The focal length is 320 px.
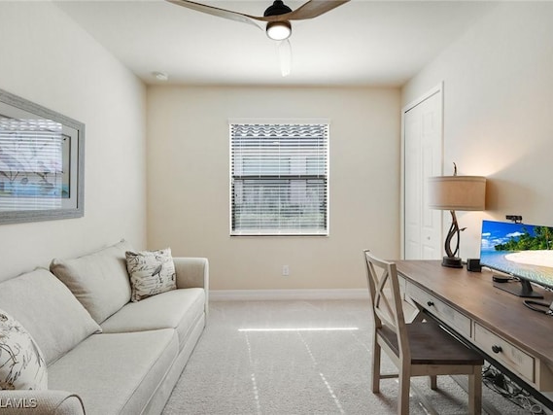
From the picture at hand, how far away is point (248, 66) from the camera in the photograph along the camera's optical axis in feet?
10.8

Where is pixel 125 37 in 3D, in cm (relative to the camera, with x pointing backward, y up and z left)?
(-275, 143, 127)

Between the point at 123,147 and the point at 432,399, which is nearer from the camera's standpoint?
the point at 432,399

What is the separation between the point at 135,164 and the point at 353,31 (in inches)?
101

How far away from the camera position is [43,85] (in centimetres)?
216

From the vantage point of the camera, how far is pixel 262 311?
11.6 feet

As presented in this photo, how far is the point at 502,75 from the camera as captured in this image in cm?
223

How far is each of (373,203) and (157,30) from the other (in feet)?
9.47

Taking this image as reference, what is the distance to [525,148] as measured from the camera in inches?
79.9

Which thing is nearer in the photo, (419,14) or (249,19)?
(249,19)

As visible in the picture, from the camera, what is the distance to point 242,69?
3.38 m

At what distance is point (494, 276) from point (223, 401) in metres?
1.85

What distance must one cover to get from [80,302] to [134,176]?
1830 mm

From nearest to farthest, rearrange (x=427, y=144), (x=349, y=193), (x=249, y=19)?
(x=249, y=19) → (x=427, y=144) → (x=349, y=193)

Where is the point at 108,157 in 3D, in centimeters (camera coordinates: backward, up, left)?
(-302, 46, 155)

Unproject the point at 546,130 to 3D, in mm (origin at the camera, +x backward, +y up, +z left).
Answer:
(-1866, 446, -1572)

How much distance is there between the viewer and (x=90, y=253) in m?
2.72

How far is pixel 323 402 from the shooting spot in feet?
6.40

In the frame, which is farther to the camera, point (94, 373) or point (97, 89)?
point (97, 89)

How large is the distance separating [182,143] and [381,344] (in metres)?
3.09

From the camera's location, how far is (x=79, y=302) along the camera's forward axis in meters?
1.99

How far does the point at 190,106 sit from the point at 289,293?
8.39ft

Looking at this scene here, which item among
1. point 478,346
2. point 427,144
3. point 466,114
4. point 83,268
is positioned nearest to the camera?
point 478,346
